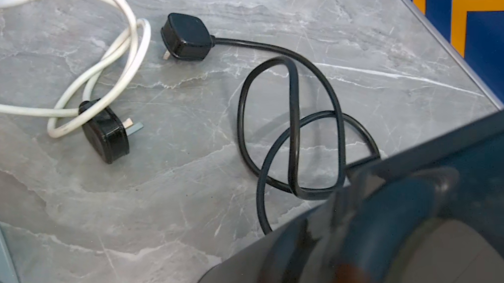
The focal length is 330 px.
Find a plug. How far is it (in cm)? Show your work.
Pixel: (188, 41)
Endpoints: (161, 35), (212, 38)
Span in pixels = sqrt((212 - 161)^2 + (38 - 35)^2) = 51 px
True span: about 5.0 cm
Depth = focal length * true span / span in pixels = 330 * 5.0 / 51 = 32.4 cm
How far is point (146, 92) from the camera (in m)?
0.331
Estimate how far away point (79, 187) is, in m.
0.285
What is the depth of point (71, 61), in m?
0.331
